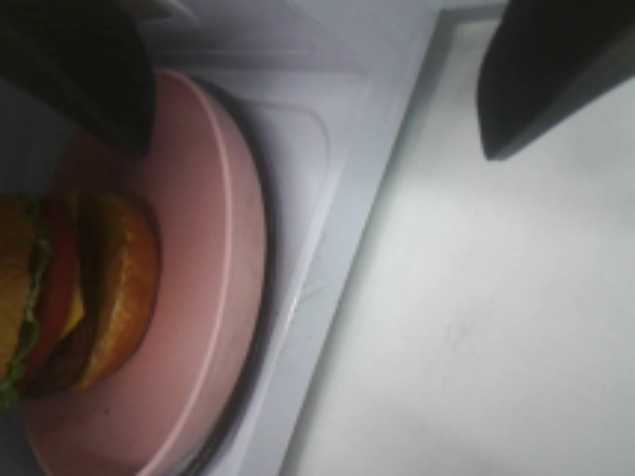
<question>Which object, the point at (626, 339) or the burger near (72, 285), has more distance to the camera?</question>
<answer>burger near (72, 285)</answer>
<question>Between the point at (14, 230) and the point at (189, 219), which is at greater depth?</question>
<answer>point at (189, 219)</answer>
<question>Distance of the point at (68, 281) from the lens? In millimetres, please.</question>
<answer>233</answer>
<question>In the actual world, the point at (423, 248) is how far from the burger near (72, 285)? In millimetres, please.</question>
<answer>163</answer>
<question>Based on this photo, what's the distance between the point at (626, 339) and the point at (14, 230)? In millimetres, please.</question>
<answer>248</answer>
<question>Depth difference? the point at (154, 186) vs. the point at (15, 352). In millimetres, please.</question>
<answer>65</answer>
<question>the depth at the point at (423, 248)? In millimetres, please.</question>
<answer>233</answer>
